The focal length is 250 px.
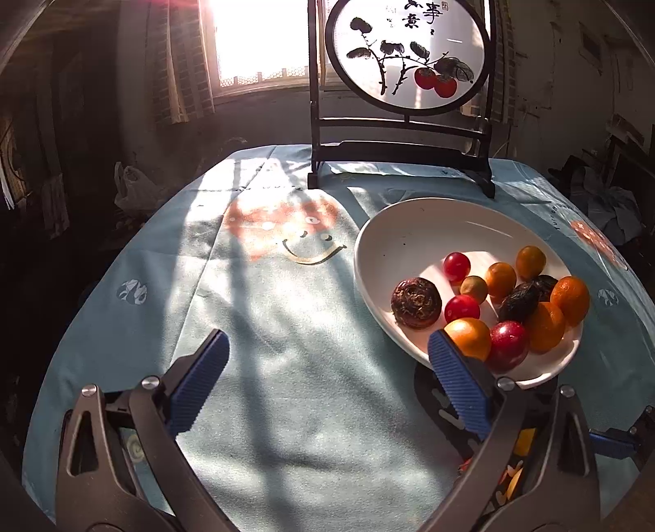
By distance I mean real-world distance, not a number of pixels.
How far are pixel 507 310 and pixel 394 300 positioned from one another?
0.098 meters

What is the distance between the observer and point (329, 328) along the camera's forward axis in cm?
20.2

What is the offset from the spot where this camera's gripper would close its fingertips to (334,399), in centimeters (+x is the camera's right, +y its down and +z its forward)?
(0.5, 6.3, 2.6)

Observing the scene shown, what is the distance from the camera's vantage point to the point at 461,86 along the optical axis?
328 millimetres

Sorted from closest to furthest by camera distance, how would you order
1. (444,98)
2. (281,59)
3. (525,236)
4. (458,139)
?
(525,236)
(444,98)
(281,59)
(458,139)

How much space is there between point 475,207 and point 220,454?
382 mm

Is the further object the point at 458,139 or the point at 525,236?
the point at 458,139

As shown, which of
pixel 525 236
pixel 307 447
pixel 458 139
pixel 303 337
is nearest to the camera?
pixel 307 447

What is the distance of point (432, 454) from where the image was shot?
0.386 feet

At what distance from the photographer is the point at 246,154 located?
0.588 meters

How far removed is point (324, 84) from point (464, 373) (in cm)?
108.8

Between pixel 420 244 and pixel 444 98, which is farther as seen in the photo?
pixel 444 98

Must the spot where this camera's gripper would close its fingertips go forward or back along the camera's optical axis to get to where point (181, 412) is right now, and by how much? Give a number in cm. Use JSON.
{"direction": "back", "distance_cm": 6.9}

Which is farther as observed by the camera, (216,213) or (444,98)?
(444,98)

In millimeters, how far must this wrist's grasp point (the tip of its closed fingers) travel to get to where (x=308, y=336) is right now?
72

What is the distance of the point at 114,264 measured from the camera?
0.254 meters

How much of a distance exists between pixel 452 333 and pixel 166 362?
0.742 feet

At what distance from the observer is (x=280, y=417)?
0.477 ft

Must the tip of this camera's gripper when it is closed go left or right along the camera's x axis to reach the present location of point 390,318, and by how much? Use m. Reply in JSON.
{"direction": "right", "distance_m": 0.051}

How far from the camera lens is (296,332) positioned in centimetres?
19.9

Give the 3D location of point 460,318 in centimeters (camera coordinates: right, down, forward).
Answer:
(9.5, 4.2, 15.9)

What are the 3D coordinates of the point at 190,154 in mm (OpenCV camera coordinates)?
(-686, -523, 1043)

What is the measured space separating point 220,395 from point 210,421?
2.3 centimetres

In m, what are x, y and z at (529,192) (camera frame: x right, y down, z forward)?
(0.442, -0.146, 0.406)

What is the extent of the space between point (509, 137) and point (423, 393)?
1252 mm

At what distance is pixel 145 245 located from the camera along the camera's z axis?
27.9 centimetres

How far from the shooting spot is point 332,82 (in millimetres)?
852
